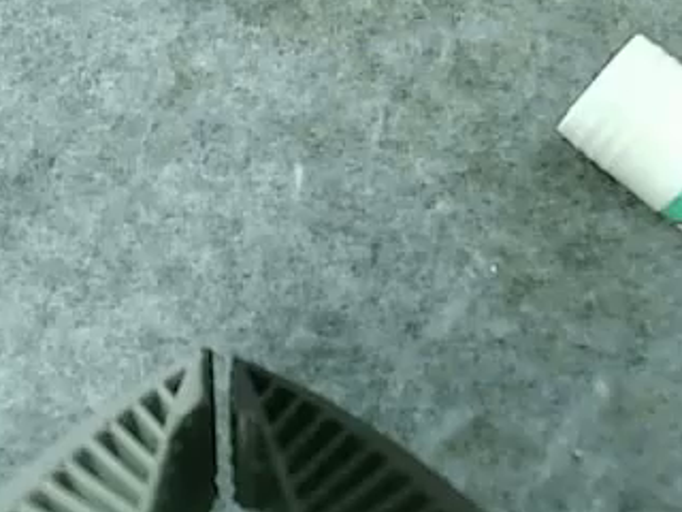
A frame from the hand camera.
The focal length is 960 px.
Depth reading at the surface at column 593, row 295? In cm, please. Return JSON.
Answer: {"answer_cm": 16}
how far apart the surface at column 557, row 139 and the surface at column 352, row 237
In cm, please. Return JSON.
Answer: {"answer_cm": 4}
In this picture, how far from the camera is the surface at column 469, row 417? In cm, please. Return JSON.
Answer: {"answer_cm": 15}
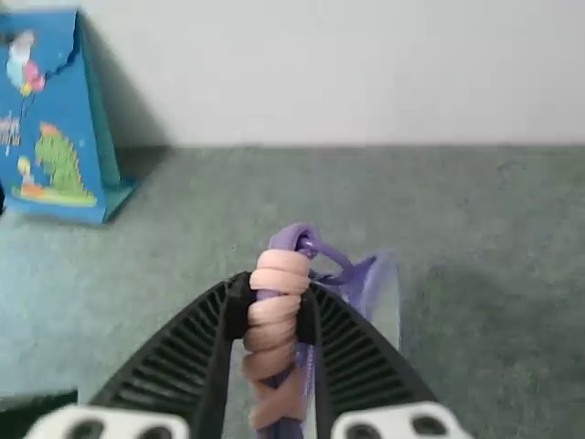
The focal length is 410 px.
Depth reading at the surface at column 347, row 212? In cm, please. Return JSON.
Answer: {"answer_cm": 47}
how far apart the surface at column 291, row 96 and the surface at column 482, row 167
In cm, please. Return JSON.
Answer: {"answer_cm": 23}
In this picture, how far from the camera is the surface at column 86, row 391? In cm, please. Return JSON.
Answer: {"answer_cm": 41}
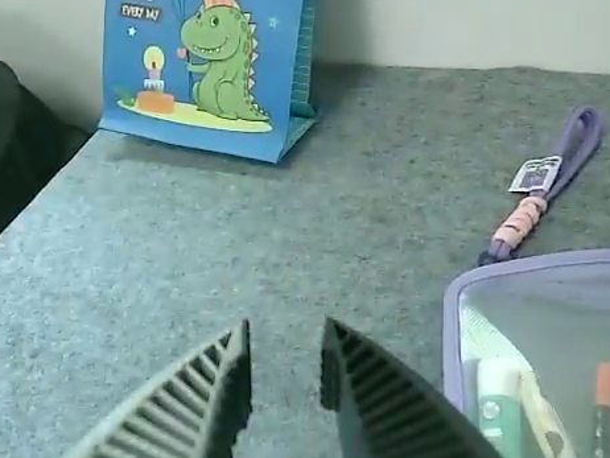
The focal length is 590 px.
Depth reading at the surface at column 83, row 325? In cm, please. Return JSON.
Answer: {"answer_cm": 40}
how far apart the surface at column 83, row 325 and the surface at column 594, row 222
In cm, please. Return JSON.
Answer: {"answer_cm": 34}
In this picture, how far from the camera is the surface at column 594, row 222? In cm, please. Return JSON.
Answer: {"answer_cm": 38}
